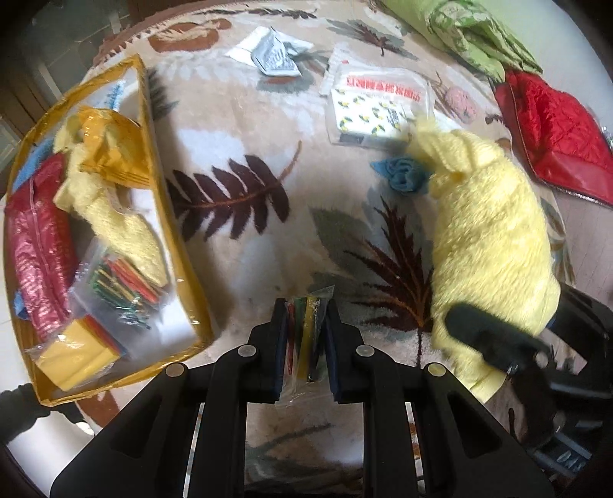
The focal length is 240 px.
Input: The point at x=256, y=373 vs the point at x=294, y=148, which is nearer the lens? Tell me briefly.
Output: That would be the point at x=256, y=373.
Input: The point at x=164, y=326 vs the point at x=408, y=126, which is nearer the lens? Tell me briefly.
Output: That would be the point at x=164, y=326.
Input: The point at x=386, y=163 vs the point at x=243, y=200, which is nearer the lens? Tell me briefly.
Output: That would be the point at x=243, y=200.
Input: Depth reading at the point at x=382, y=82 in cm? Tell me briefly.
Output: I'd estimate 18.1 centimeters.
